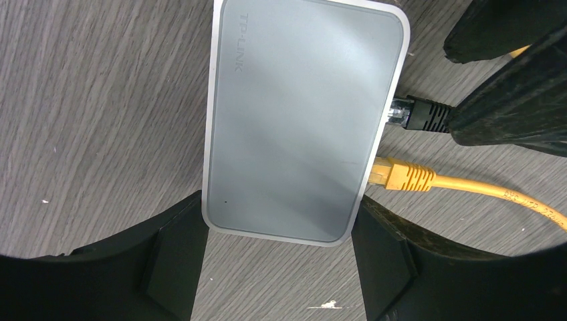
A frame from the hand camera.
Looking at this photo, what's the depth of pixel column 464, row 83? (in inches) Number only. 5.3
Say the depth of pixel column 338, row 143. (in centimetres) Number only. 11.6
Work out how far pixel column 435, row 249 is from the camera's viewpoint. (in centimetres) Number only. 7.4
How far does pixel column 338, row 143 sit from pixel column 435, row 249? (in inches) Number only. 2.1
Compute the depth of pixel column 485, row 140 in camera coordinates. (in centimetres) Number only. 9.0
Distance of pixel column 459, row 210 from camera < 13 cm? No.
